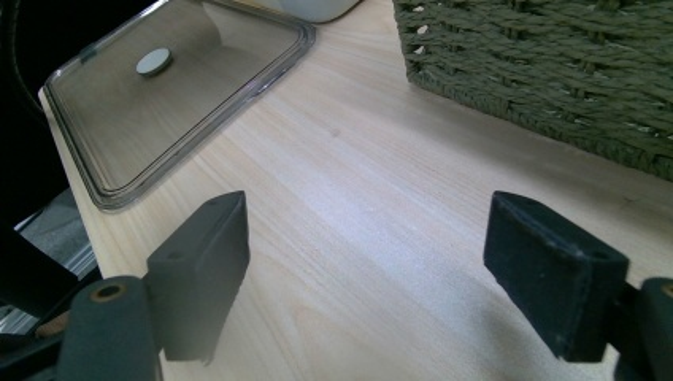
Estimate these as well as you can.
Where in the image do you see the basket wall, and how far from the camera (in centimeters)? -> column 548, row 72, 13 centimeters
